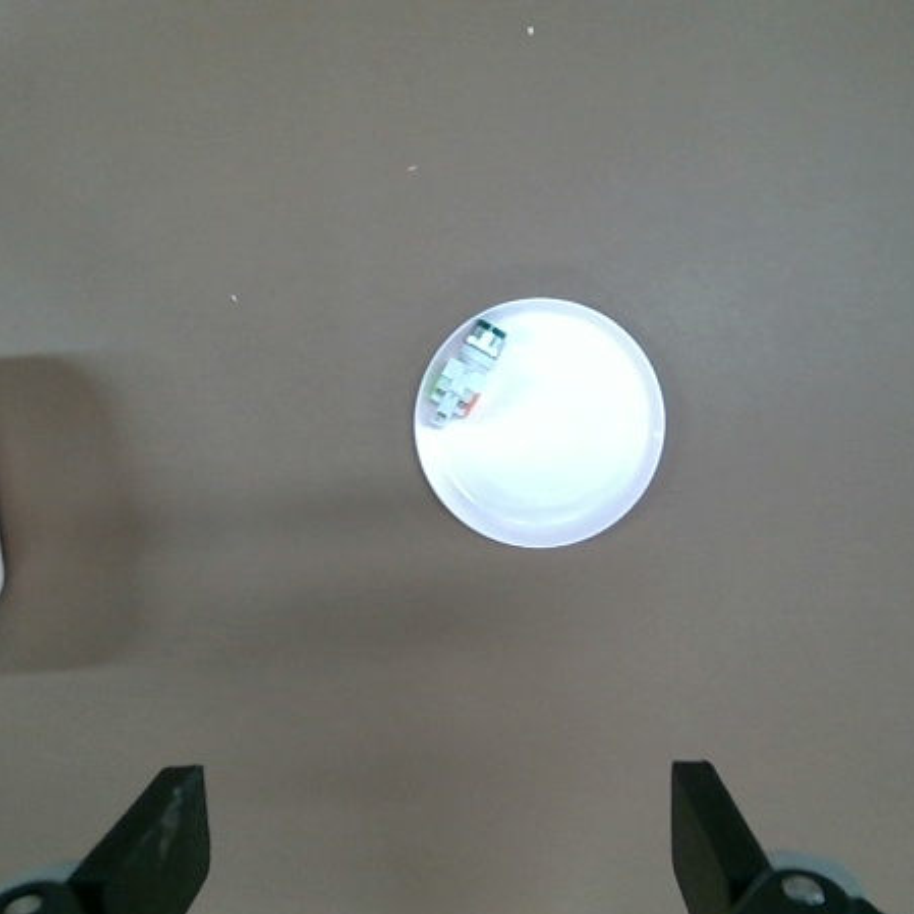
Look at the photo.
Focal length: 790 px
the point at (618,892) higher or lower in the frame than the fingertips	lower
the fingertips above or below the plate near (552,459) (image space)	below
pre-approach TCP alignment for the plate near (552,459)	right by 6.2 cm; up by 3.4 cm
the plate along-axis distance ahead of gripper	44.3 cm
